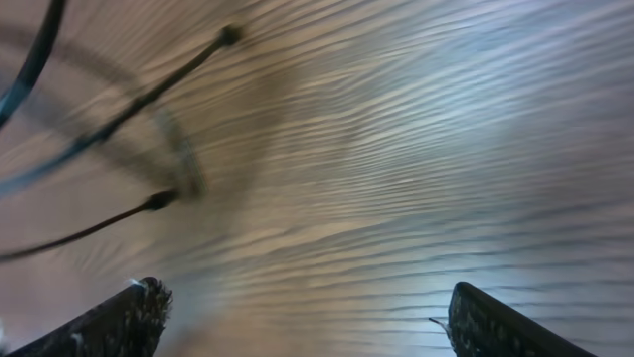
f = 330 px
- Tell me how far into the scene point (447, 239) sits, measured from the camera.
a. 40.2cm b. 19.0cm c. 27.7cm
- b.
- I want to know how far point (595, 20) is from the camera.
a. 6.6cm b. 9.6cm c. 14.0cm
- c.
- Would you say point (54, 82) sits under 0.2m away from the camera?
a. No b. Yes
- a.
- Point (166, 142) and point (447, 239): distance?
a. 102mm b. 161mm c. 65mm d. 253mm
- d.
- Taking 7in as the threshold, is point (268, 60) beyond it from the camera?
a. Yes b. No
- a.
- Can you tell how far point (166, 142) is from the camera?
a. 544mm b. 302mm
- b.
